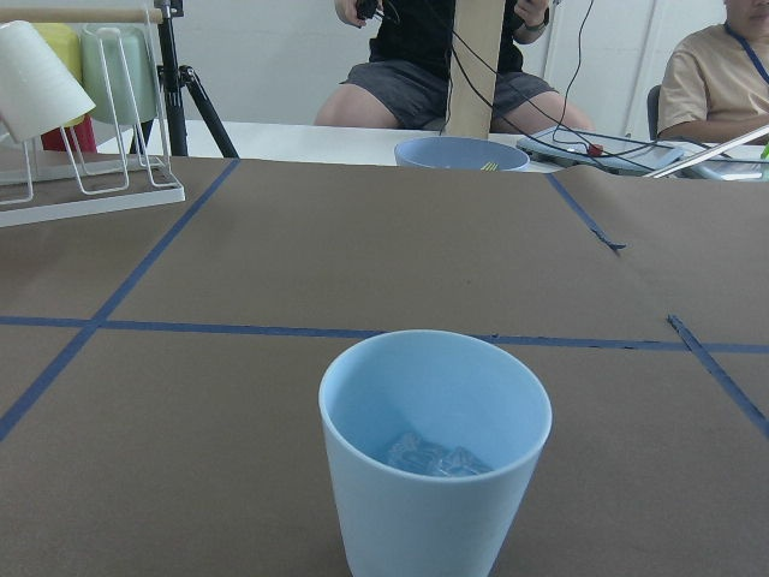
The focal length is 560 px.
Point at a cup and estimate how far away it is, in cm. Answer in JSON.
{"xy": [449, 390], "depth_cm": 22.0}
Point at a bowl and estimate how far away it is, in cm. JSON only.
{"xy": [463, 153], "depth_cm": 88.7}
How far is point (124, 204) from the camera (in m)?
0.547
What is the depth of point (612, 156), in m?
1.086
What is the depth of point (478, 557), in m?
0.177
